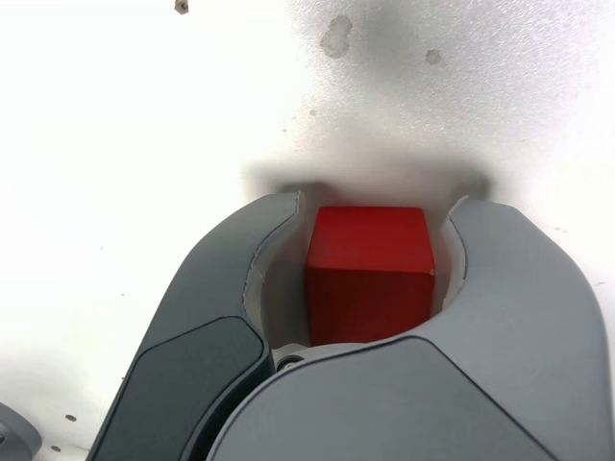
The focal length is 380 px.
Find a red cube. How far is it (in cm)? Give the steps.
Position in the image: (370, 258)
Endpoints: (306, 276), (433, 276)
Size in pixels = 433 − 306 = 127 px
True size ≈ 3.8 cm
Depth = focal length × true size ÷ size in pixels = 380 × 3.8 ÷ 127 = 11.4 cm
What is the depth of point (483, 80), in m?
0.115
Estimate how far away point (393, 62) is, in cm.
11.7
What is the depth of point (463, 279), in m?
0.074
